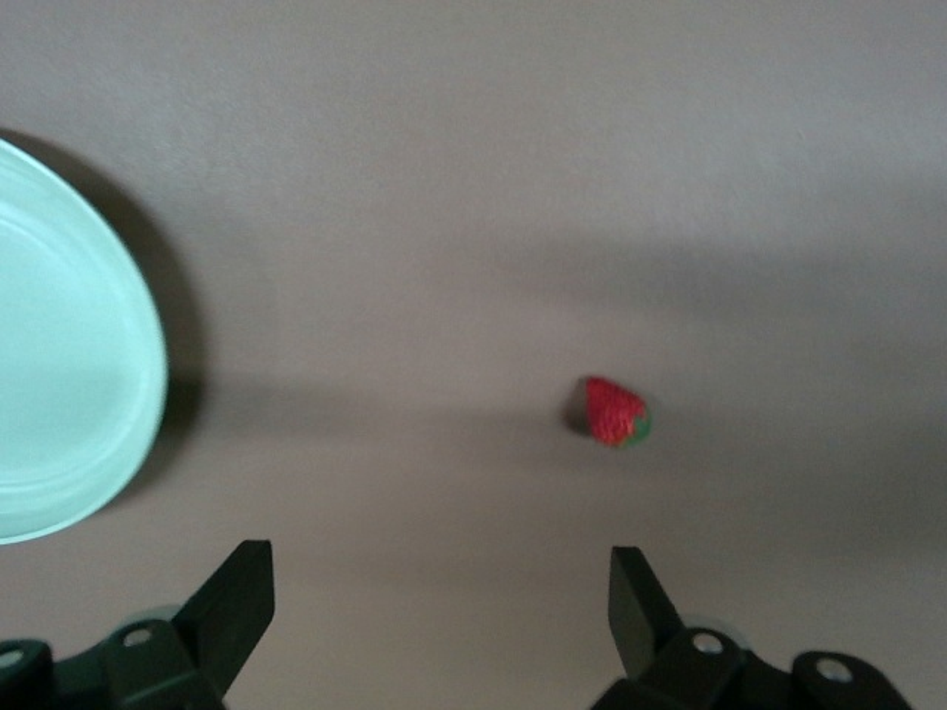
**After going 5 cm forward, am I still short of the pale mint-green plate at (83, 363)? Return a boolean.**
True

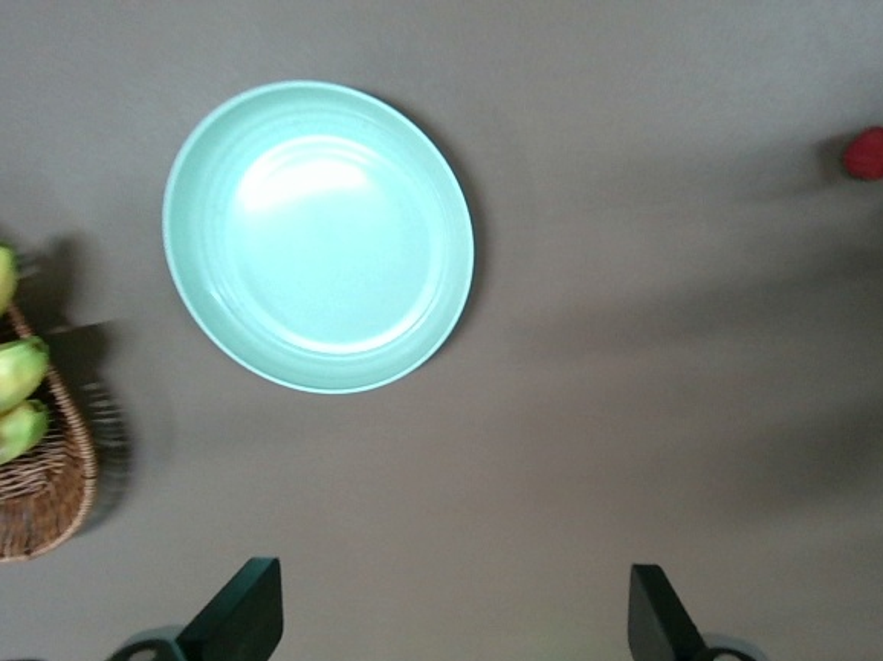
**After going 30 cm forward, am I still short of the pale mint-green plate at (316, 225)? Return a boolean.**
False

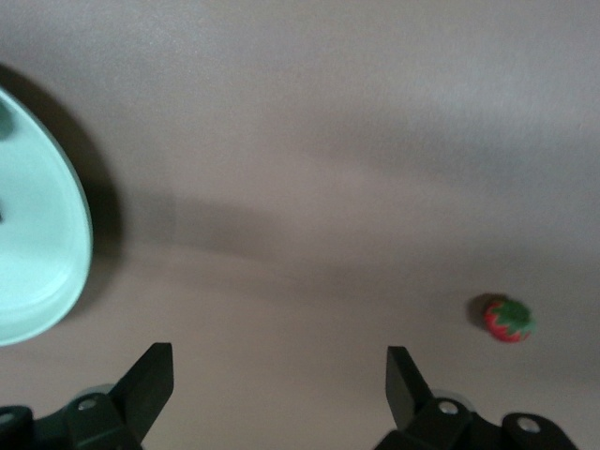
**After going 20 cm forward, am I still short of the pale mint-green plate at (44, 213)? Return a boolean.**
False

